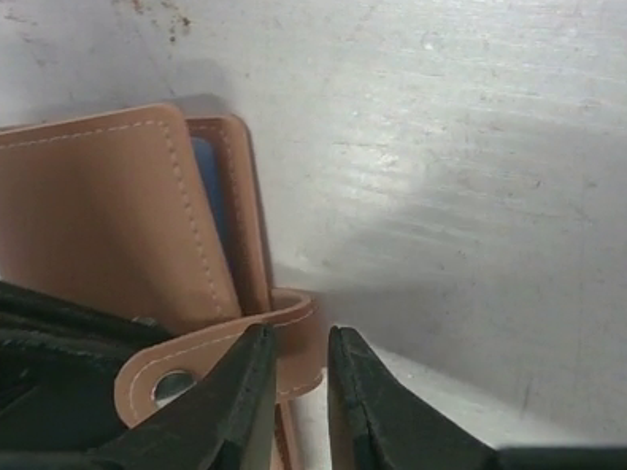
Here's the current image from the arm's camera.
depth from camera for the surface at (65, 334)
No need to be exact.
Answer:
roughly 14 centimetres
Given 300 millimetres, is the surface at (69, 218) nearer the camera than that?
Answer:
yes
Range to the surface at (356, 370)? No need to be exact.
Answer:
roughly 11 centimetres
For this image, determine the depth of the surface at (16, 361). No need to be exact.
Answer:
roughly 13 centimetres
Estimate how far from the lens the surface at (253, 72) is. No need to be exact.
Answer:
roughly 15 centimetres
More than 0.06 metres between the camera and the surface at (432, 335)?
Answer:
yes
